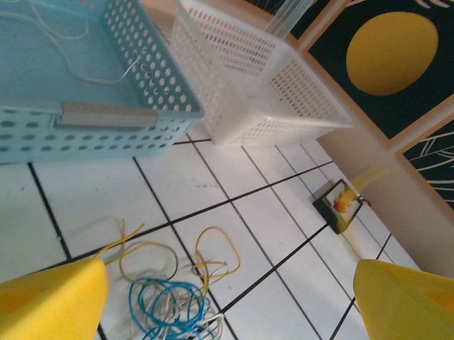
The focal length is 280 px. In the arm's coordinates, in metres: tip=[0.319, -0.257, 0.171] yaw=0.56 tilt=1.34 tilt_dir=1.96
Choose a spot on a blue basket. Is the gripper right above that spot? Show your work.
Blue basket: pixel (42, 135)
Going straight down, the gripper lands: below the picture
Offset right in the picture ≈ -0.099 m
Offset up in the picture ≈ 0.134 m
Picture right, in the arm's axes = (cos(yaw), sin(yaw)) = (cos(0.56), sin(0.56)) = (0.847, 0.531)
Picture up, in the arm's axes = (-sin(yaw), cos(yaw)) = (-0.531, 0.847)
Move = offset right × picture right + offset up × picture up = -0.099 × (0.847, 0.531) + 0.134 × (-0.531, 0.847) = (-0.155, 0.061) m
Goal = tip + move = (0.319, -0.257) + (-0.155, 0.061) = (0.164, -0.196) m
Length of the move = √((-0.155)² + 0.061²) = 0.167 m
Lined up (within 0.02 m)? 0.167 ≥ 0.02, so no
